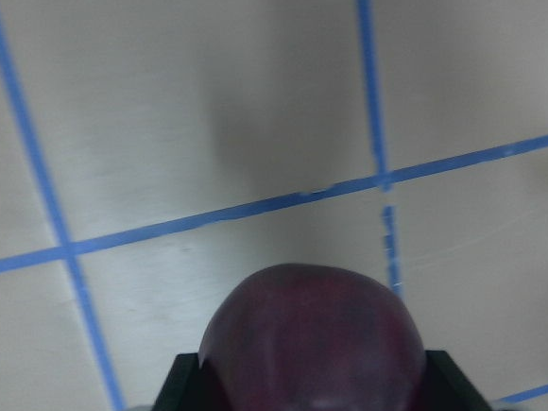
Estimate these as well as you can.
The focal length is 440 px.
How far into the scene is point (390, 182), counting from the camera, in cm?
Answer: About 34.1 cm
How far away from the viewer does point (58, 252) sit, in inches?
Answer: About 12.6 in
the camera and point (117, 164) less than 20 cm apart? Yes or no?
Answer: No
